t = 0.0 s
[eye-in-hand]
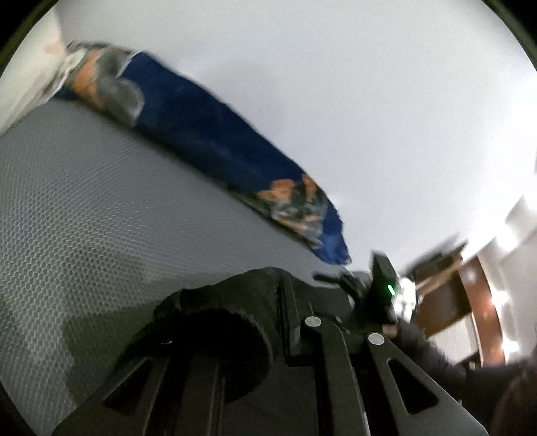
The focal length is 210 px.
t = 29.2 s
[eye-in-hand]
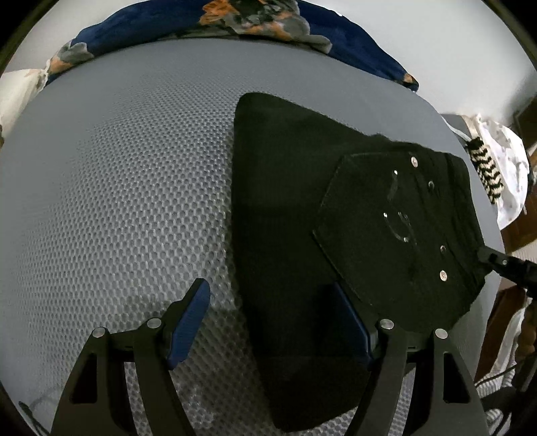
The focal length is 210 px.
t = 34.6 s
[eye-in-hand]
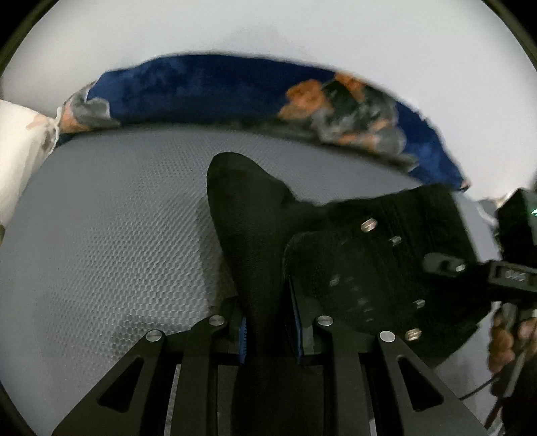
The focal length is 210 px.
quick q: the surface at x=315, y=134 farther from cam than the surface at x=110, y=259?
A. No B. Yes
B. Yes
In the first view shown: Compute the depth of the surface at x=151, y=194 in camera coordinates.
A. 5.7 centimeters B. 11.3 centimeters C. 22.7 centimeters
C. 22.7 centimeters
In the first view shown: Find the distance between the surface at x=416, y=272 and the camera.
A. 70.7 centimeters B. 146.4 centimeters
B. 146.4 centimeters
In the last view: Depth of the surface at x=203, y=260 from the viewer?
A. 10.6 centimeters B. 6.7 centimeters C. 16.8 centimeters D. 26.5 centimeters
C. 16.8 centimeters
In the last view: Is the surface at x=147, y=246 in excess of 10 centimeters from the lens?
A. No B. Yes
B. Yes
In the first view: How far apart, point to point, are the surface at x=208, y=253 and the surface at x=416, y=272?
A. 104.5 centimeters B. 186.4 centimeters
B. 186.4 centimeters
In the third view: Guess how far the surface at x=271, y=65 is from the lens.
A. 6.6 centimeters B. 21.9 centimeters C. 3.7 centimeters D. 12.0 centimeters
B. 21.9 centimeters
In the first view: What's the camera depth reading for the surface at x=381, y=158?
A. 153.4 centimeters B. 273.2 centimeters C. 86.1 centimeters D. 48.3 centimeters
D. 48.3 centimeters
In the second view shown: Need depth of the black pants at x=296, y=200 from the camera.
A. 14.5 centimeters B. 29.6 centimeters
A. 14.5 centimeters
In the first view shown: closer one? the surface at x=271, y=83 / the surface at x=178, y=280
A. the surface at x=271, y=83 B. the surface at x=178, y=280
B. the surface at x=178, y=280
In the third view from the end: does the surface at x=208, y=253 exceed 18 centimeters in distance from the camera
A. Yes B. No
A. Yes
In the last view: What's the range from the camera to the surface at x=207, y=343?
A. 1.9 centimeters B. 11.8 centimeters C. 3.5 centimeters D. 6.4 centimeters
D. 6.4 centimeters
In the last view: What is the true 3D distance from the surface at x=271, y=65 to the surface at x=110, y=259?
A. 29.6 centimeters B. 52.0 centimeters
A. 29.6 centimeters
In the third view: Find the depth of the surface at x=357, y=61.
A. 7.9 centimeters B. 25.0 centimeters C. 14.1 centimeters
B. 25.0 centimeters
